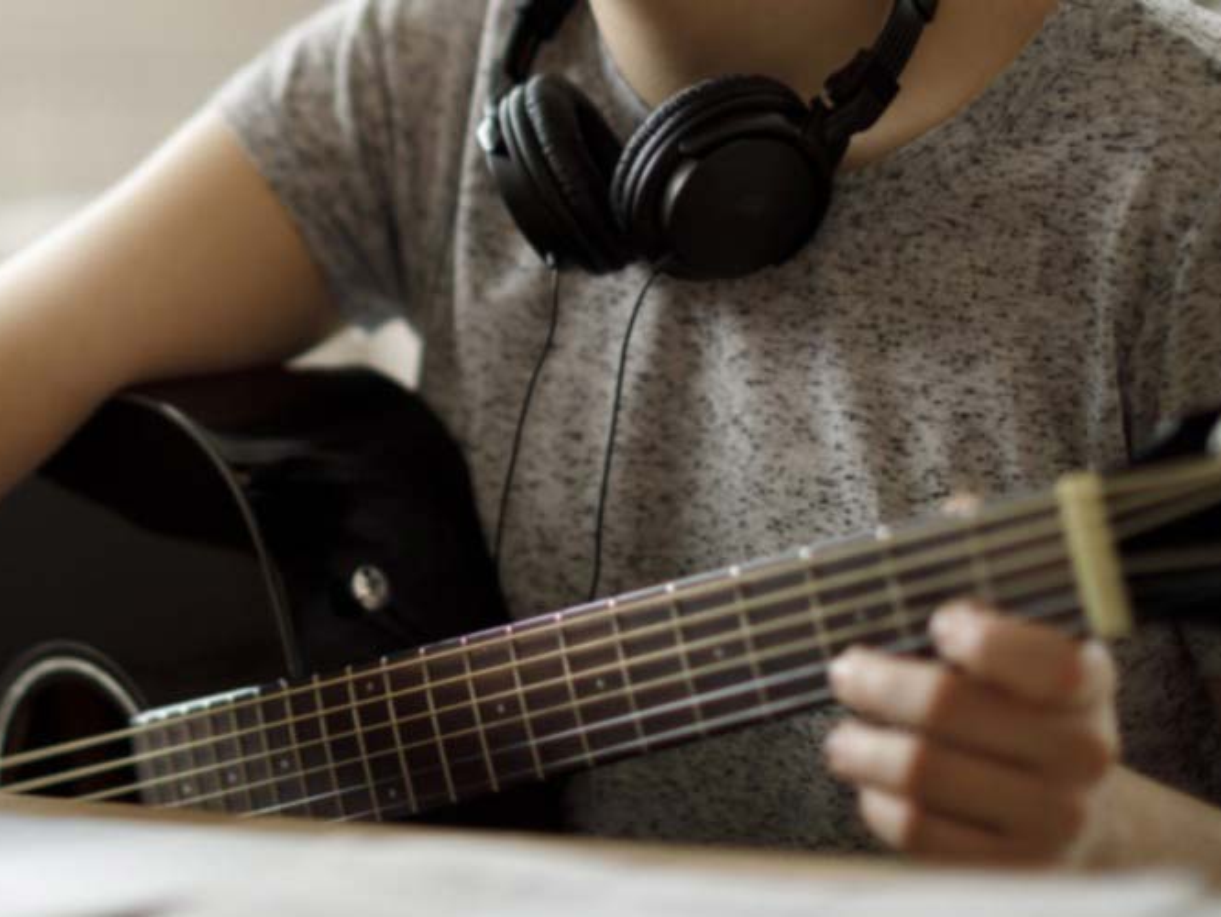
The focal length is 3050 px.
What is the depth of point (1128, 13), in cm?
105.5
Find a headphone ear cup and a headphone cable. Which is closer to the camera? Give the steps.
Headphone ear cup: pixel (721, 180), depth ≈ 104.2 cm
Headphone cable: pixel (615, 428), depth ≈ 116.8 cm
Depths: 104.2 < 116.8
Answer: headphone ear cup
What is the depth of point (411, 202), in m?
1.270
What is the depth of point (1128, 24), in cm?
105.2
